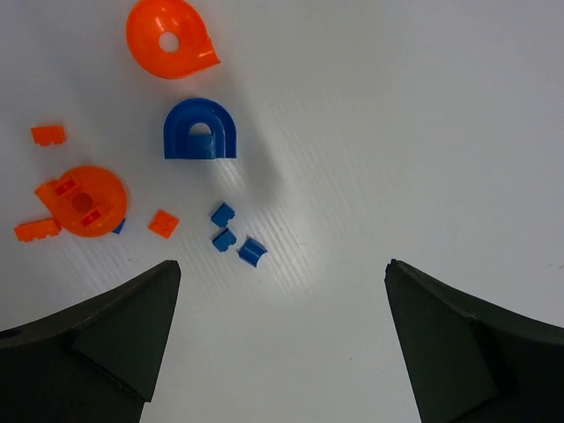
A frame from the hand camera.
Which is positioned farther from the gripper's fingertips, the orange rounded lego seen at <153, 18> or the orange brick seen at <163, 225>?
A) the orange rounded lego B) the orange brick
-> A
Would you say the claw sits to the right of the blue rounded lego seen at <218, 144>?
A) No B) Yes
-> B
is the blue rounded lego seen at <218, 144> down or up from the orange brick seen at <163, 225> in the photo? choose one
A) down B) up
-> B
